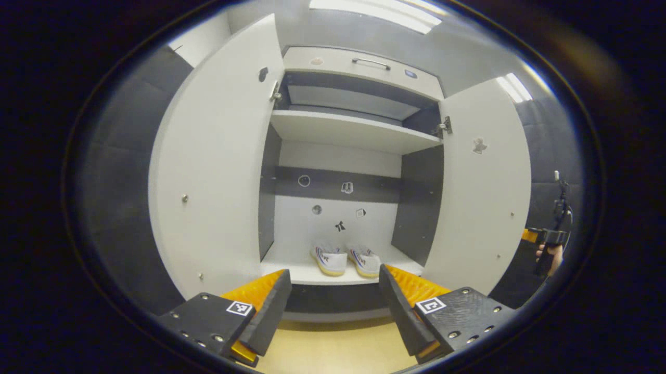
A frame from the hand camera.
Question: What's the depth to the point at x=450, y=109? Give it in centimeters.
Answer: 32.2 cm

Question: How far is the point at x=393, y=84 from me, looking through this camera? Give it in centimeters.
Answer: 35.4 cm

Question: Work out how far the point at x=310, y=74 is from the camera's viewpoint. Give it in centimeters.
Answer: 34.5 cm

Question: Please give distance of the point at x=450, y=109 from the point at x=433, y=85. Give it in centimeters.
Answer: 14.2 cm

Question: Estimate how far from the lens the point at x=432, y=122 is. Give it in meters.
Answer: 0.426 m

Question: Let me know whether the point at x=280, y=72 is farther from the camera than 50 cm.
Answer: no

